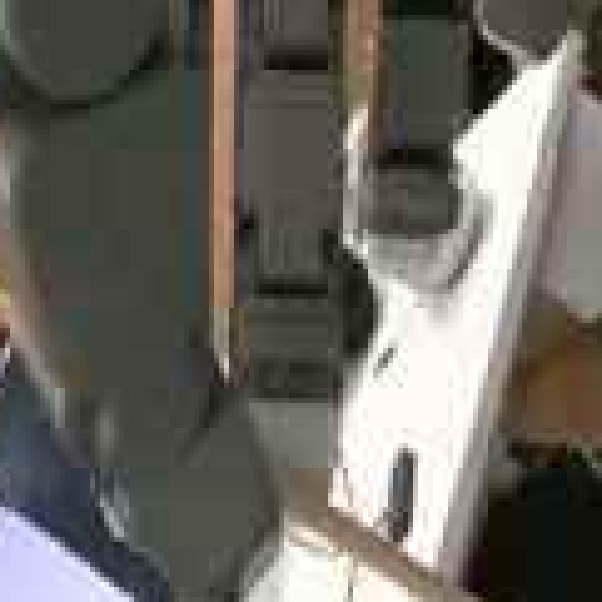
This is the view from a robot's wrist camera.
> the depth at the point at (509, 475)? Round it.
It's about 97 cm away.
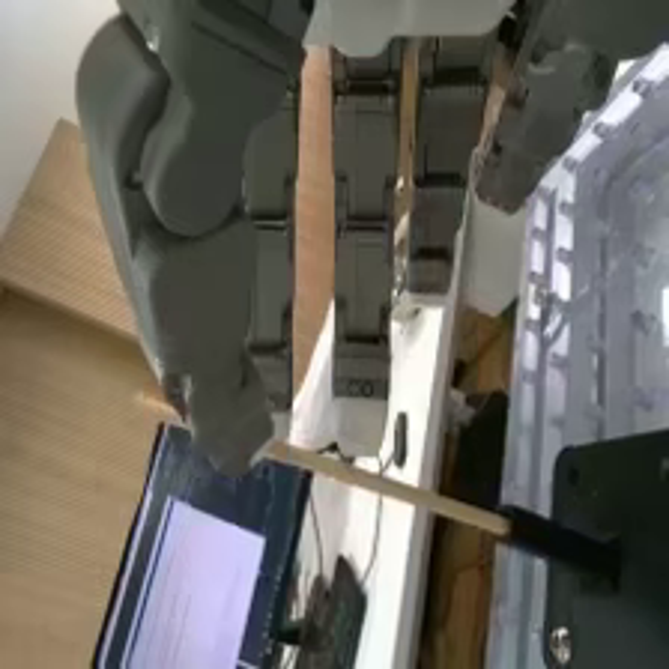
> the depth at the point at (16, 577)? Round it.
It's about 216 cm away.
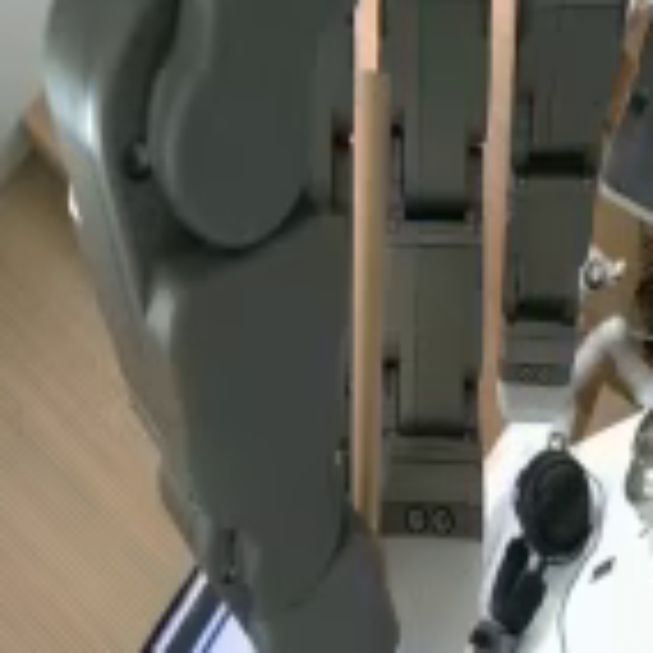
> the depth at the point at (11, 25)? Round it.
It's about 230 cm away.
